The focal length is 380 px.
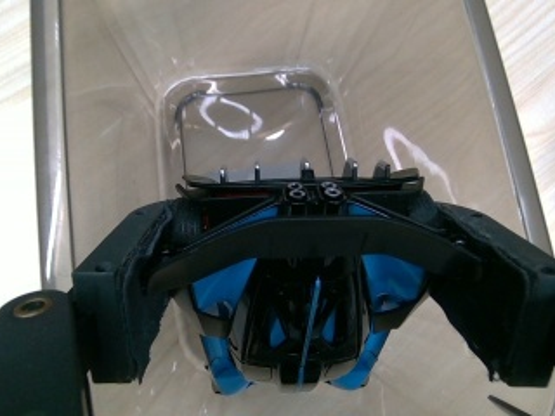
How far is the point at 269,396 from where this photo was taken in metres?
0.232

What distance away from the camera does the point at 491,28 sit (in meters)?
0.299

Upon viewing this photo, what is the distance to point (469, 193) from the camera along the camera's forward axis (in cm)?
27.1

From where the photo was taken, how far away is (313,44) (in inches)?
11.05

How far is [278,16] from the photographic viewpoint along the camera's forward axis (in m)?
0.282

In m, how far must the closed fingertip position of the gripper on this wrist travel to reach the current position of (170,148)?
0.168

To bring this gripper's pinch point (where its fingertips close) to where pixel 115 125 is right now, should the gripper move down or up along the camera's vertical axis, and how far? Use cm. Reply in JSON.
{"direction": "up", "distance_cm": 6.2}

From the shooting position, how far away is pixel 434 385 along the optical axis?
244 millimetres

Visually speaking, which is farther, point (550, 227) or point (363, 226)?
point (550, 227)

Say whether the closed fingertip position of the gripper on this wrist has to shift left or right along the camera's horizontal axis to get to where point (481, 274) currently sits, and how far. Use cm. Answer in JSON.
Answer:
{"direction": "right", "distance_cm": 3.4}

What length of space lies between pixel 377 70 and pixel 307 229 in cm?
24.4

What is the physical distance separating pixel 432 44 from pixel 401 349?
0.227m

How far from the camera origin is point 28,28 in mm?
258

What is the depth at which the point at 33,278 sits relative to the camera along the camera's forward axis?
0.228 m

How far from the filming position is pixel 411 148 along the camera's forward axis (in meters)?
0.272

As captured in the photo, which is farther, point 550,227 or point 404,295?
point 550,227

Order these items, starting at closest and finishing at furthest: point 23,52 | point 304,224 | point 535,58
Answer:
point 304,224, point 23,52, point 535,58

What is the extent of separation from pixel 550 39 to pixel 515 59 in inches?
1.50

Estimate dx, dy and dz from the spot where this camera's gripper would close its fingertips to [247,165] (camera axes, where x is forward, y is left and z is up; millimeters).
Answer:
(143, 29, 35)

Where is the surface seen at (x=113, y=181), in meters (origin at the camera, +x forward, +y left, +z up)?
(0.244, 0.108, 0.018)

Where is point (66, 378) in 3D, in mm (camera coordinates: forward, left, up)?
(49, 28, -23)

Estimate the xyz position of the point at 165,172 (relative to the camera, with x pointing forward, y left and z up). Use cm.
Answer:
(24.9, 7.5, 2.4)

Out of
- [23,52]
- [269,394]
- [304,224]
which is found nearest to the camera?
[304,224]

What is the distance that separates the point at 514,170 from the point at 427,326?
0.436 ft

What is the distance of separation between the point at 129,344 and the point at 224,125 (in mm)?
208

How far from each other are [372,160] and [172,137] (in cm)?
14.0
